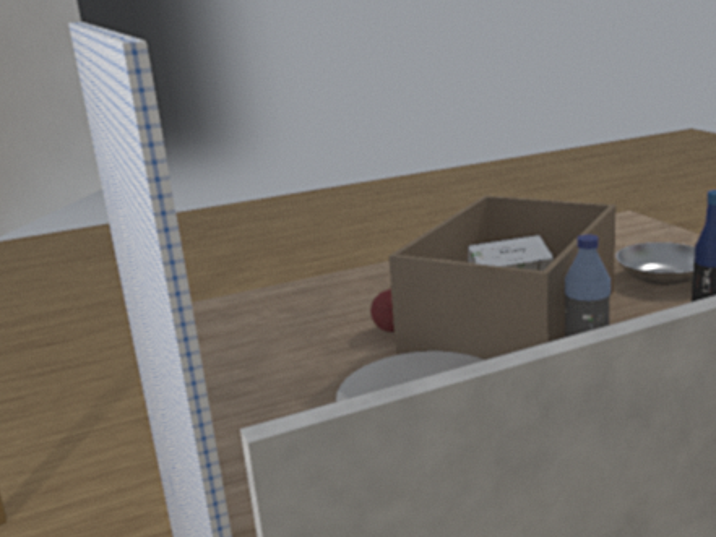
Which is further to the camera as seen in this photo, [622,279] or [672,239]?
[672,239]

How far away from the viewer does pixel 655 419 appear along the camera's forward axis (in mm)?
675

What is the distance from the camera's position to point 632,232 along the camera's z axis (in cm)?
179.8

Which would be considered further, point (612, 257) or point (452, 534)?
point (612, 257)

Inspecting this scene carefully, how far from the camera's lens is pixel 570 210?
4.800 feet

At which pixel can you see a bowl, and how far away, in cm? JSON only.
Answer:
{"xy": [658, 262], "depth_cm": 157.3}

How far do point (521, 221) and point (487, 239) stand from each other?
83mm

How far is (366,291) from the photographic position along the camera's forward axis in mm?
1598

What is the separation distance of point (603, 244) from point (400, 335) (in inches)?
15.66

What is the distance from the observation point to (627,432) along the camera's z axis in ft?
2.189

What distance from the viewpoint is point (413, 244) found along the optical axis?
1305mm

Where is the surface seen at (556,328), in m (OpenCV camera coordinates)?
(0.299, 0.091, 1.188)

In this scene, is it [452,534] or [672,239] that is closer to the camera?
[452,534]

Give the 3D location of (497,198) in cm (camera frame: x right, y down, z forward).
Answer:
(27.1, -13.5, 153.6)

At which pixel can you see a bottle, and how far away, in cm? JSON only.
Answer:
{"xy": [713, 252], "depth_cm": 123.2}

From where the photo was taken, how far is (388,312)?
1.357m

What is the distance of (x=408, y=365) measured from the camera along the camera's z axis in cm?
124.2

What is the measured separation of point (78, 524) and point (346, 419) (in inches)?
80.34

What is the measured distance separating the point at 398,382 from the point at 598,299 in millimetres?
322
